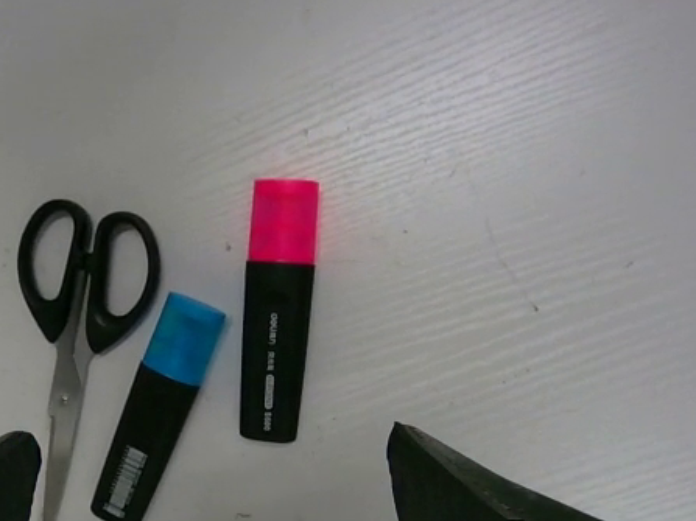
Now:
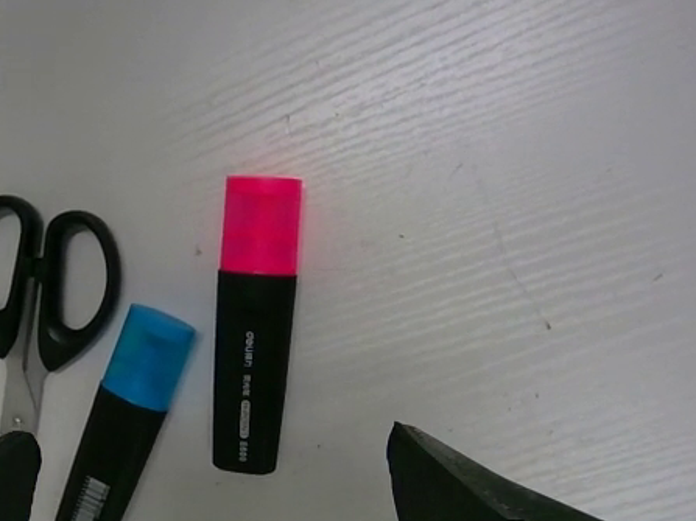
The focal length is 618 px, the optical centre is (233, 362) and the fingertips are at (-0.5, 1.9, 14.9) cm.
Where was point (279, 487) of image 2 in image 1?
[299, 456]
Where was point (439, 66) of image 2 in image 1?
[435, 87]
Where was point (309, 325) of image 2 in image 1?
[325, 309]
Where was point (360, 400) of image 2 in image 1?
[371, 376]
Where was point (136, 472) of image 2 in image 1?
[171, 441]
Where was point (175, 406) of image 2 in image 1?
[207, 381]
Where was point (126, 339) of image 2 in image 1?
[165, 322]
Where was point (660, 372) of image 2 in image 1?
[637, 349]
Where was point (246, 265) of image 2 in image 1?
[271, 255]
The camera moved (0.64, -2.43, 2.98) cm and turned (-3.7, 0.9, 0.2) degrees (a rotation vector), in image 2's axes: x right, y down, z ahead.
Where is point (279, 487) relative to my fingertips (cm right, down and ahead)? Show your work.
Match in image 1: (299, 456)
Lens distortion: small
Without the rotation = (299, 456) rotated by (3.7, -0.9, -0.2) degrees = (289, 415)
Disparity in y = 415 − 487 = -72 px
Pixels from centre = 415 − 362 = 53 px
Depth = (focal length × move down − pixels from centre × move ahead) ÷ disparity = (618 × (-2.43) − 53 × 2.98) ÷ (-72) = (-1501.74 − 157.94) ÷ (-72) = -1659.68 ÷ (-72) = 23.1 cm
Right of the camera = (x − centre x) × depth ÷ focal length = (279 − 233) × 23.1 ÷ 618 = 1.7 cm
Down from the camera = (y − centre y) × depth ÷ focal length = (487 − 362) × 23.1 ÷ 618 = 4.7 cm
Offset = (right, down, depth) − fingertips = (1.7, 4.7, 23.1) − (-0.5, 1.9, 14.9) = (2.2, 2.8, 8.2) cm
Between the fingers? no
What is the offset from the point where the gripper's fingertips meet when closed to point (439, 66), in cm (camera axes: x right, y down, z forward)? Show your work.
Match in image 1: (435, 87)
Lens distortion: small
Without the rotation = (435, 87) rotated by (3.7, -0.9, -0.2) degrees = (429, 39)
Disparity in y = 39 − 66 = -27 px
Pixels from centre = 39 − 362 = -323 px
Depth = (focal length × move down − pixels from centre × move ahead) ÷ disparity = (618 × (-2.43) − (-323) × 2.98) ÷ (-27) = (-1501.74 − (-962.54)) ÷ (-27) = -539.2 ÷ (-27) = 20.0 cm
Right of the camera ≈ 6.7 cm
Down from the camera ≈ -9.7 cm
Offset = (right, down, depth) − fingertips = (6.7, -9.7, 20.0) − (-0.5, 1.9, 14.9) = (7.2, -11.6, 5.1) cm
Between the fingers? no
